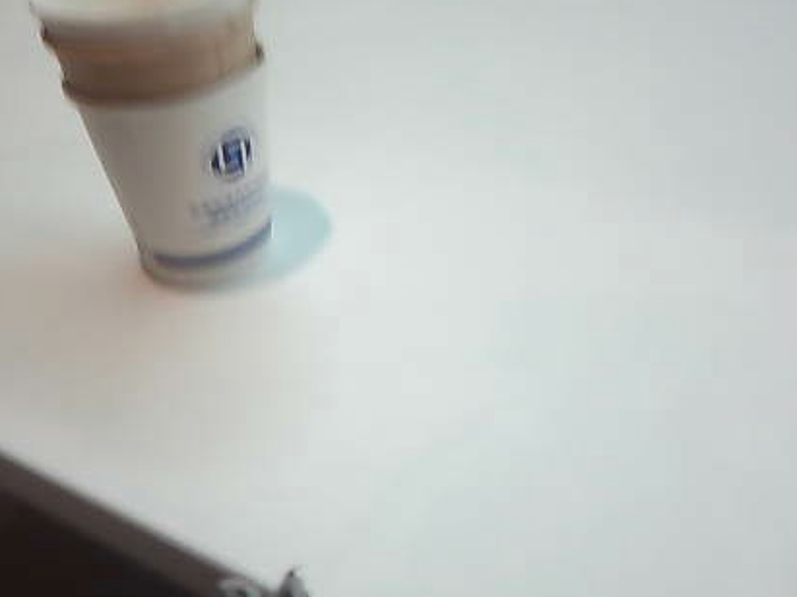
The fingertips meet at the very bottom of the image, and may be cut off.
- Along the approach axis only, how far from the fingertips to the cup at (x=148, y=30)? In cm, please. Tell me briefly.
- 21 cm.
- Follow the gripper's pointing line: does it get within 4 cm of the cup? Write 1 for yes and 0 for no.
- 0
